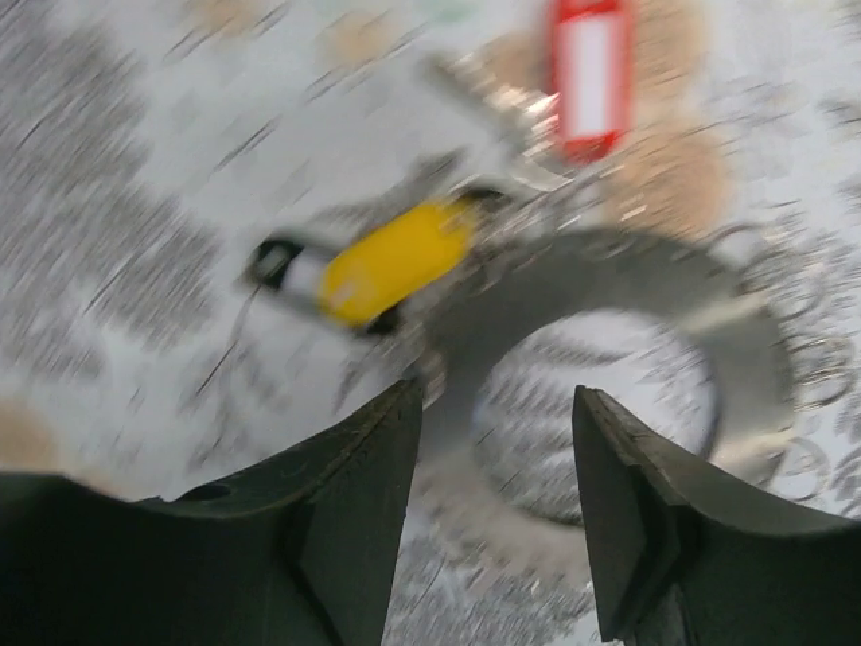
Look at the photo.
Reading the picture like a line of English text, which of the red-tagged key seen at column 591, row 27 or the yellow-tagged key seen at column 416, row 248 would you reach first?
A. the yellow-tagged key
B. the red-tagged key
A
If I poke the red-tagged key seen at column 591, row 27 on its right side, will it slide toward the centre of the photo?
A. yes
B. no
A
